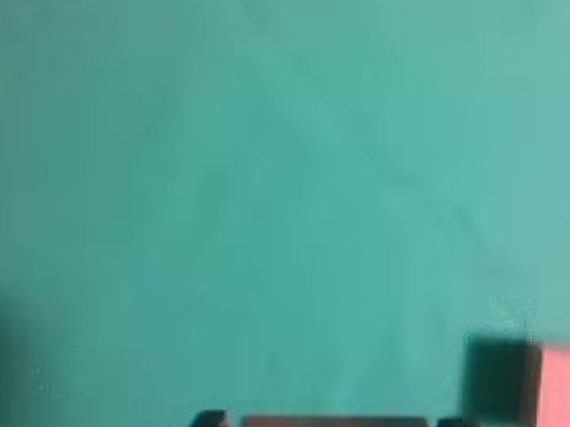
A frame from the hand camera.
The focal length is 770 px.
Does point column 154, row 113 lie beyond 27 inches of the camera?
no
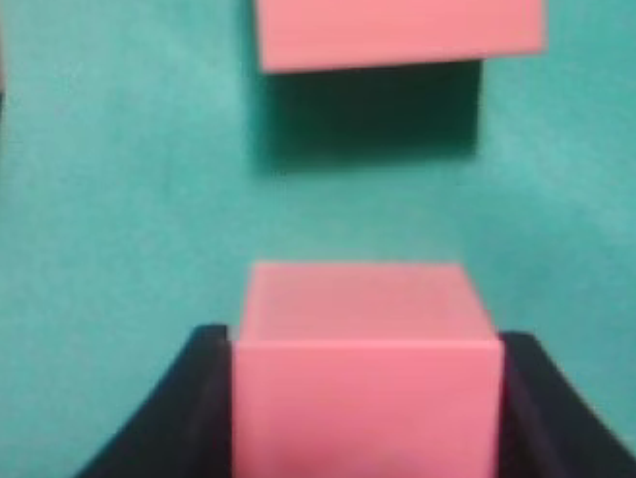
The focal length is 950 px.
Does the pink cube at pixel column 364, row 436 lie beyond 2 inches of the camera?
yes
